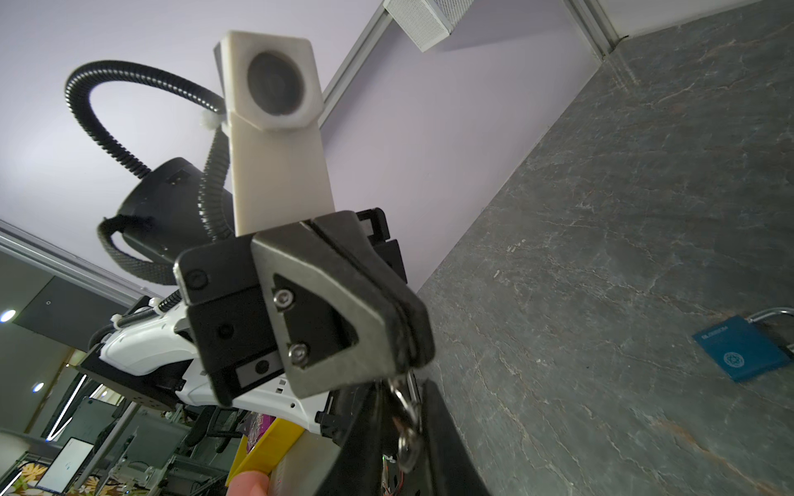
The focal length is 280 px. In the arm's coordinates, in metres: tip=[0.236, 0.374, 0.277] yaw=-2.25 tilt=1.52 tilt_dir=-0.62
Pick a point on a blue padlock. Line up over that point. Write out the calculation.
Blue padlock: pixel (721, 339)
Going straight down, the gripper lands at: (398, 397)
Error right in the picture ≈ 0.101 m
Error up in the picture ≈ 0.093 m
Picture right, in the arm's axes = (cos(yaw), sin(yaw)) = (cos(-2.25), sin(-2.25)) = (-0.628, -0.778)
Picture up, in the arm's axes = (-sin(yaw), cos(yaw)) = (0.778, -0.628)
Move = error right × picture right + error up × picture up = 0.101 × (-0.628, -0.778) + 0.093 × (0.778, -0.628) = (0.009, -0.137) m
Target = tip + move = (0.236, 0.374) + (0.009, -0.137) = (0.245, 0.237) m
Distance to move = √(0.009² + (-0.137)²) = 0.137 m
Lined up already (within 0.02 m)? 0.137 ≥ 0.02, so no
